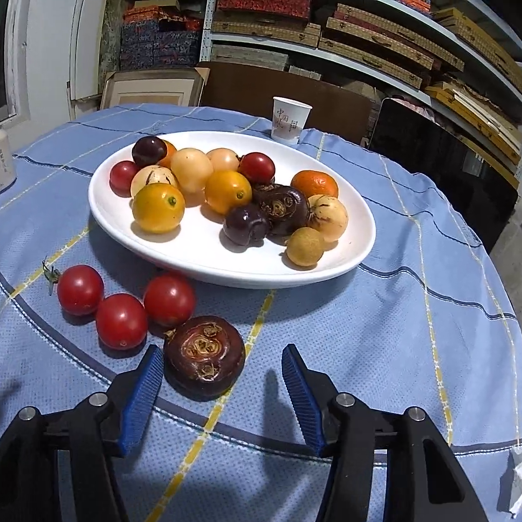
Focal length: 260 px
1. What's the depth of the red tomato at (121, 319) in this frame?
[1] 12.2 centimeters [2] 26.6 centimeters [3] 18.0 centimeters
1
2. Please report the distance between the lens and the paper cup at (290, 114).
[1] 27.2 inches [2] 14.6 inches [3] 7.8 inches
2
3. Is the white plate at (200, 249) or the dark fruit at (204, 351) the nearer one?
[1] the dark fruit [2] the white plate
1
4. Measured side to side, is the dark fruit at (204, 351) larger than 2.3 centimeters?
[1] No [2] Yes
2
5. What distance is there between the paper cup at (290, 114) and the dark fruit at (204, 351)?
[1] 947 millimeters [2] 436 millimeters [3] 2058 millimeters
2
